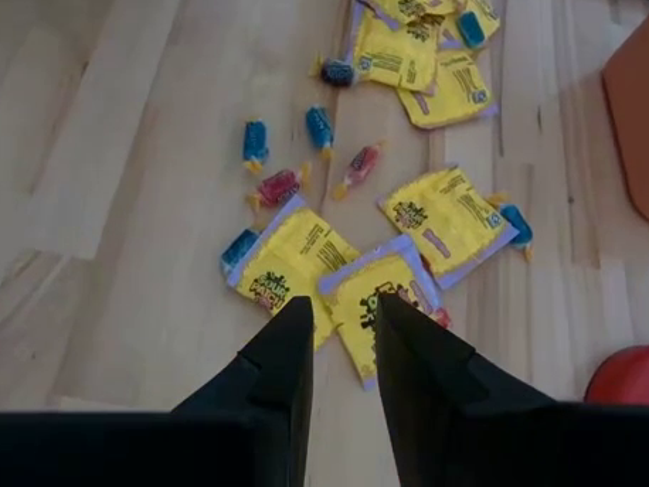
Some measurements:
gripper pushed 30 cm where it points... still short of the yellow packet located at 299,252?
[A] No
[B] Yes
[A]
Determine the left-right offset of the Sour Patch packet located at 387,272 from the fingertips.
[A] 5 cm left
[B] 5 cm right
[B]
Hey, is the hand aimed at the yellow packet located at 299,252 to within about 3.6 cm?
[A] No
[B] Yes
[A]
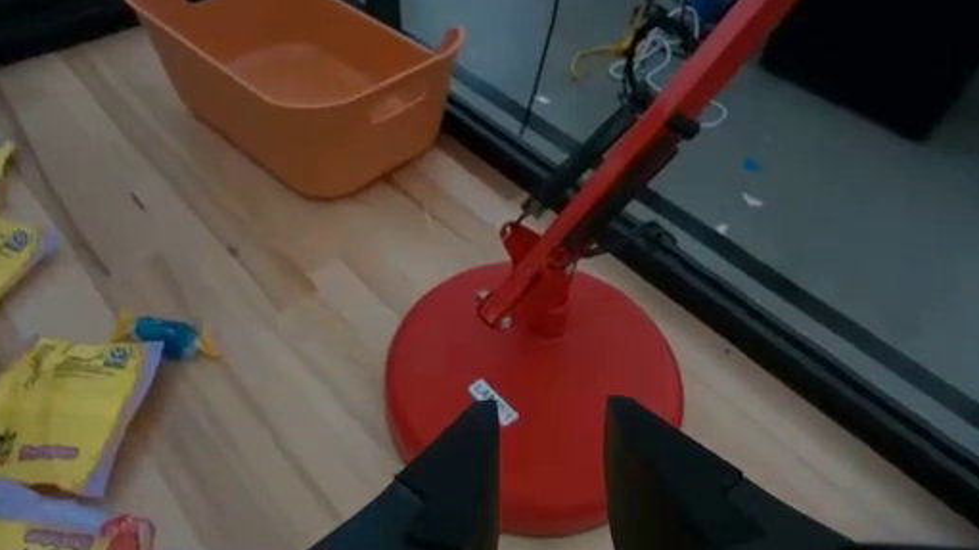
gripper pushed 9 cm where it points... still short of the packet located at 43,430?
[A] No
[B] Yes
[B]
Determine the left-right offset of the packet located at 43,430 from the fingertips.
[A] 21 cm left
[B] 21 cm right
[A]
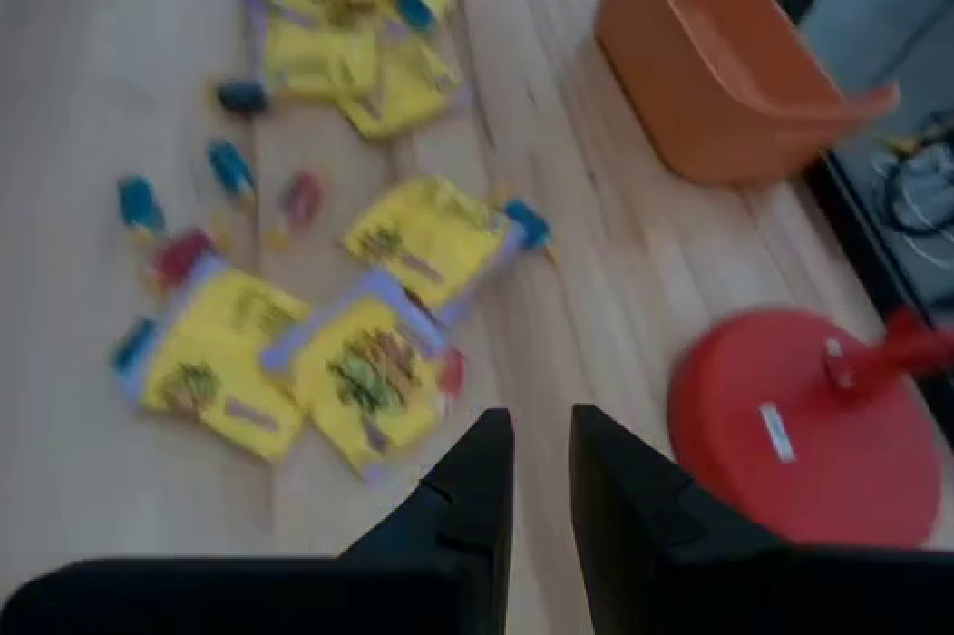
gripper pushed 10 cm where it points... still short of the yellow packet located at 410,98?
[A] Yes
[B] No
[A]
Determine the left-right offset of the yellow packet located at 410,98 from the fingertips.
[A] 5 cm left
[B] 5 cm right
[A]
